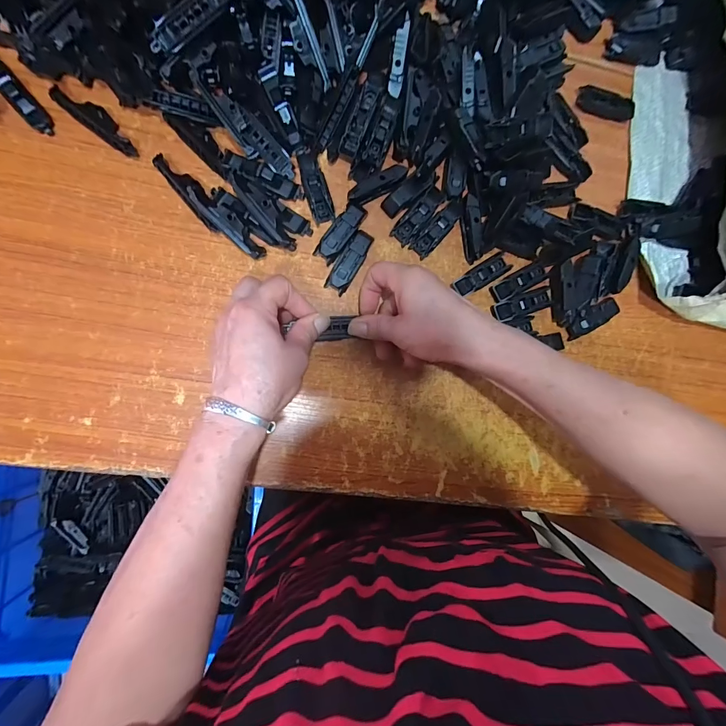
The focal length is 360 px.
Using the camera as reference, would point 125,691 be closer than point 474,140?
Yes

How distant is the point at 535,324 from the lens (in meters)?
0.380

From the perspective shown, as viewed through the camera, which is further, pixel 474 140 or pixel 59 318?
pixel 474 140

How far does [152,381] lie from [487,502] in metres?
0.341

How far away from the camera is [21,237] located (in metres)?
0.311

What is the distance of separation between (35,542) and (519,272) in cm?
87.8

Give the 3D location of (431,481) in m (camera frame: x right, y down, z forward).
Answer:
(0.069, 0.118, 0.355)

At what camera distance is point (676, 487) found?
0.232 metres

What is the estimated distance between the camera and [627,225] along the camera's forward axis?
39.1cm

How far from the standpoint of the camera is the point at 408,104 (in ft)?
1.121

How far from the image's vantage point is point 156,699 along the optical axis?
20.9 cm

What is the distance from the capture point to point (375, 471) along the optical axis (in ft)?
1.141

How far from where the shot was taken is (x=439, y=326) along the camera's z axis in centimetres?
27.0

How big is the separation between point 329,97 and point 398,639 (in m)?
0.423

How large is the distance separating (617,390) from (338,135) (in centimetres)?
32.7

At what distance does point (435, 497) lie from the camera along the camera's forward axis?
0.355 meters

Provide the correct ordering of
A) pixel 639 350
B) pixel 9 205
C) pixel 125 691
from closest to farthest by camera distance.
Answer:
pixel 125 691 < pixel 9 205 < pixel 639 350

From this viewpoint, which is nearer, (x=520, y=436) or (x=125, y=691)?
(x=125, y=691)

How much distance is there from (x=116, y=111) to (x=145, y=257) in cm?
13.9

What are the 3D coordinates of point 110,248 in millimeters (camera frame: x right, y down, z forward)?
(-228, -104, 322)

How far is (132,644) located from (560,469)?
0.382 metres

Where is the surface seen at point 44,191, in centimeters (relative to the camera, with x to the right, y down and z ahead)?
(-28.4, -15.3, 31.8)

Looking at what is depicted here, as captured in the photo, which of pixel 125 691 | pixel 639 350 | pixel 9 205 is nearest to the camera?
pixel 125 691
